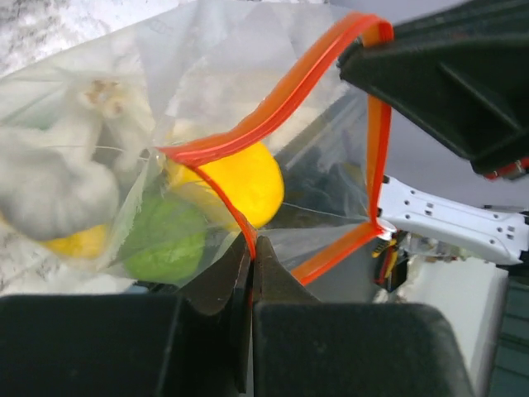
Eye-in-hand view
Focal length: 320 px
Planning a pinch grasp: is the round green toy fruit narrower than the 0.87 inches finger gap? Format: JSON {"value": false}
